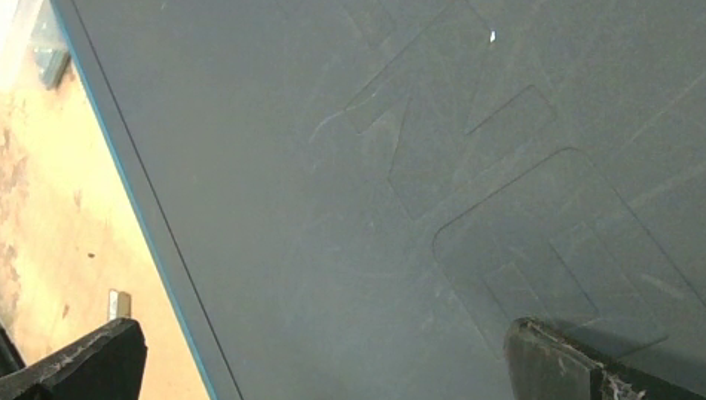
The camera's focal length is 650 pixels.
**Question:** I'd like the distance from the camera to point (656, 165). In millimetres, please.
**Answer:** Its depth is about 129 mm.

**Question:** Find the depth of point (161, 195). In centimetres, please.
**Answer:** It's 26.5 cm away.

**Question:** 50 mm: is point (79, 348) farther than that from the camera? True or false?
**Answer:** true

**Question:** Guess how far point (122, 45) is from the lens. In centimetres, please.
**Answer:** Its depth is about 28.7 cm.

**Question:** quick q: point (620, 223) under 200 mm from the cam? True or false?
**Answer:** true

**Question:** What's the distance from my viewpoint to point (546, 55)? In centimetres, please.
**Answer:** Maybe 14.6 cm.

